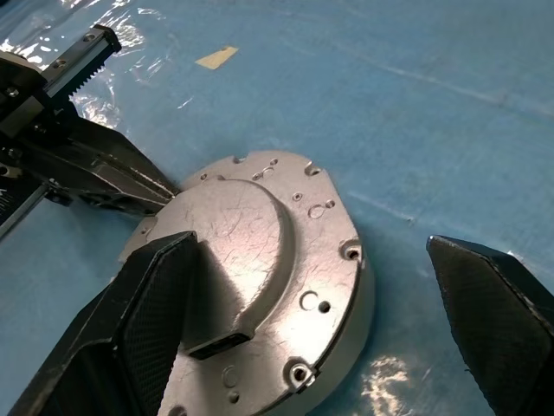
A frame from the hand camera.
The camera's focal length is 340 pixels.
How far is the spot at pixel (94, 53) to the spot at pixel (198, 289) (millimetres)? Approx. 137 mm
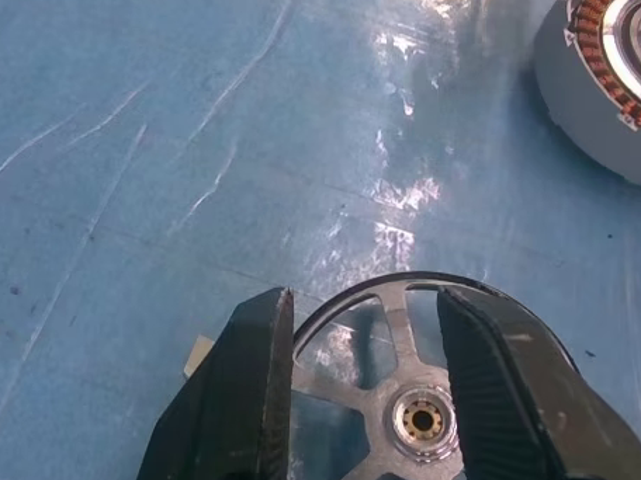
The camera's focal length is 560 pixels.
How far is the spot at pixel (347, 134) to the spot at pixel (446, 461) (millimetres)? Approx. 115 mm
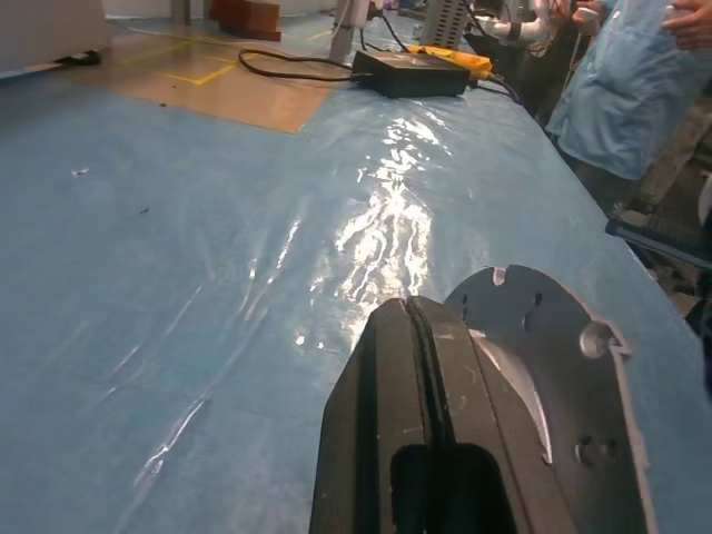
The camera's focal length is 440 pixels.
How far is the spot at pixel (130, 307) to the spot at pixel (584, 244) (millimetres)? Approx. 365 mm
